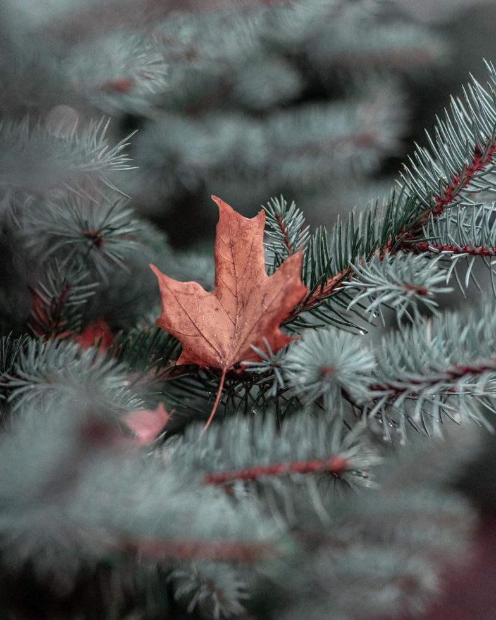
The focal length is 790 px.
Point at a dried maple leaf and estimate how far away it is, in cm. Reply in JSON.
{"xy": [231, 298], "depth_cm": 39.0}
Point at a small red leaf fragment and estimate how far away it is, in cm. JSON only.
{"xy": [147, 423], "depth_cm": 36.7}
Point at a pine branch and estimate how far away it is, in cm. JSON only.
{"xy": [279, 453], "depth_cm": 31.2}
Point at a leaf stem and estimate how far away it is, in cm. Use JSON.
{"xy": [216, 401], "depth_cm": 37.1}
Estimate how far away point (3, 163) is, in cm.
39.1
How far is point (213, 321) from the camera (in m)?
0.387
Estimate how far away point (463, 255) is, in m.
0.368
